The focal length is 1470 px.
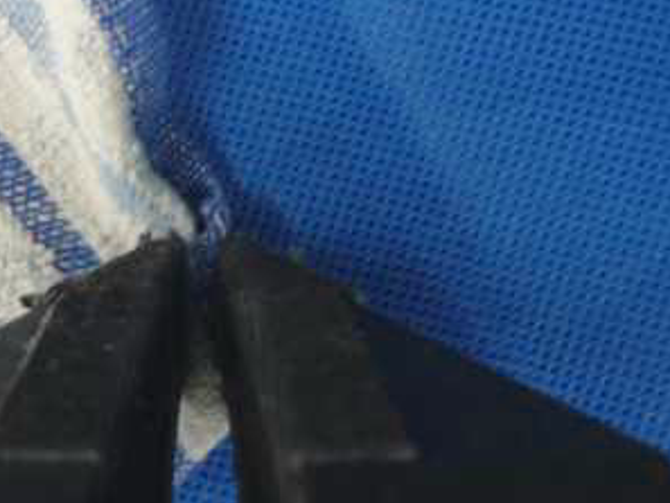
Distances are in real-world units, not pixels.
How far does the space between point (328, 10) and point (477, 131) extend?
0.81 inches

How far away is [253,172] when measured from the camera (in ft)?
0.541

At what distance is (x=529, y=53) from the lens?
6.18 inches

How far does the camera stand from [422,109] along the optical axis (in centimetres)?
15.7

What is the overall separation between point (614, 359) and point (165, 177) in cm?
5.4

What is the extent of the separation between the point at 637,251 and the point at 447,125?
2.4cm

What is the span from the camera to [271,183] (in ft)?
0.530

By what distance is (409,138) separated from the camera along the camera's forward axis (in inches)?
6.18

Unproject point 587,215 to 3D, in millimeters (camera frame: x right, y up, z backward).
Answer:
(26, 4, -158)

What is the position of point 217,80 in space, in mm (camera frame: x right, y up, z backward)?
(-13, 19, -159)

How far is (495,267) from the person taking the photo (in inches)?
6.19

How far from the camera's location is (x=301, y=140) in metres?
0.156

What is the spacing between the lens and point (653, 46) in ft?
0.519

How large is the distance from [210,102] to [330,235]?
0.83 inches

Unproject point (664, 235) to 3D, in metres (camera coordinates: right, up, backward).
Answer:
(0.035, 0.002, -0.158)

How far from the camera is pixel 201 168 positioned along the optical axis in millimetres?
170
